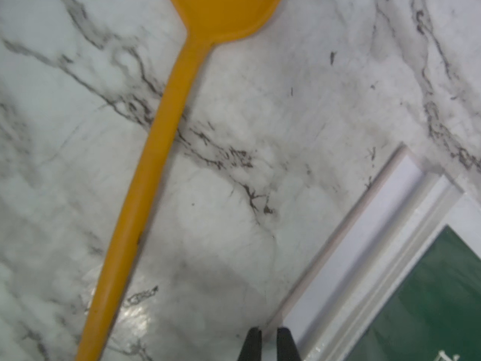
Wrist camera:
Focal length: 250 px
Lining up the fingers on the orange spoon @ (149, 161) means moving them 37mm left and 61mm up.
The orange spoon @ (149, 161) lies at roughly 80mm from the camera.
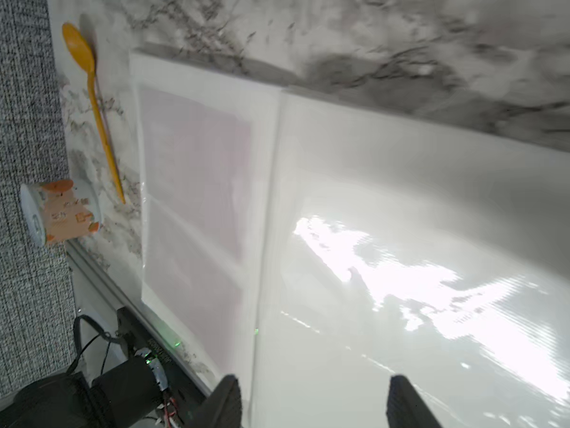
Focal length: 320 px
Lining up the fingers on the thin orange plastic spoon means moving them 246mm left and 41mm up.
The small orange-labelled cup lies at roughly 387mm from the camera.
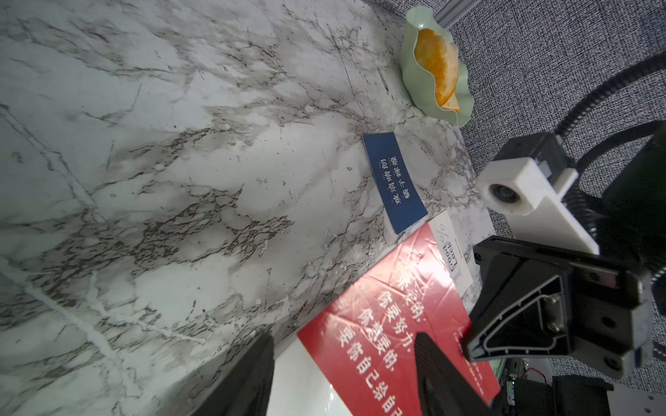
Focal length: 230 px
The blue card @ (395, 182) lies at roughly 353mm from the camera.
